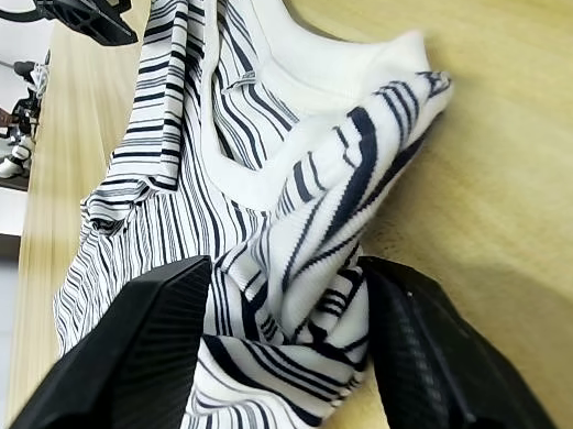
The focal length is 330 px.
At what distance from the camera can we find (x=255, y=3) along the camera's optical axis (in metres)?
0.163

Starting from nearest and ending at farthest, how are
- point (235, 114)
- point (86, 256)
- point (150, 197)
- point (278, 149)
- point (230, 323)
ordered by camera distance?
point (230, 323) → point (278, 149) → point (235, 114) → point (150, 197) → point (86, 256)

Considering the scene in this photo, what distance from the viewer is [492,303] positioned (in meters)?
0.070

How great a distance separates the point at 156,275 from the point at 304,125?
0.068m

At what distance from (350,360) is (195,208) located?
11.8 centimetres

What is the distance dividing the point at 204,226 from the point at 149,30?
0.487 feet

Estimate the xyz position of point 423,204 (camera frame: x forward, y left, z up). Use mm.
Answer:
(82, -34, 2)

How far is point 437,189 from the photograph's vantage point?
0.081m

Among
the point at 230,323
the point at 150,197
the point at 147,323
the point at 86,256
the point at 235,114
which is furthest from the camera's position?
the point at 86,256

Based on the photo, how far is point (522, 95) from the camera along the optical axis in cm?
7.3

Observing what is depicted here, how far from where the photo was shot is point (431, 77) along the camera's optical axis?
80 mm

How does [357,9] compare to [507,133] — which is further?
[357,9]

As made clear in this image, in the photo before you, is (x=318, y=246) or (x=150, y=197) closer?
(x=318, y=246)

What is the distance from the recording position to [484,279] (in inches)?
2.81

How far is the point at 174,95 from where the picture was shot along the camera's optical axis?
205 mm

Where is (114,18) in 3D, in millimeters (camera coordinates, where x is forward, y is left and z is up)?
(235, 112, 127)

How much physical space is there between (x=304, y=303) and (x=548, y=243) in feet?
0.174

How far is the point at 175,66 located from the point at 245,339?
17.6cm

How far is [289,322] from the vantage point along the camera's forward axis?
3.14 inches

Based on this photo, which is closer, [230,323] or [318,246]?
[318,246]

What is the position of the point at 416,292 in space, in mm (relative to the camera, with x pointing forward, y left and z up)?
(73, -29, -17)

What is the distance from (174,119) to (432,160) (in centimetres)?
16.4

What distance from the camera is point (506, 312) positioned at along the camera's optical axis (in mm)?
68
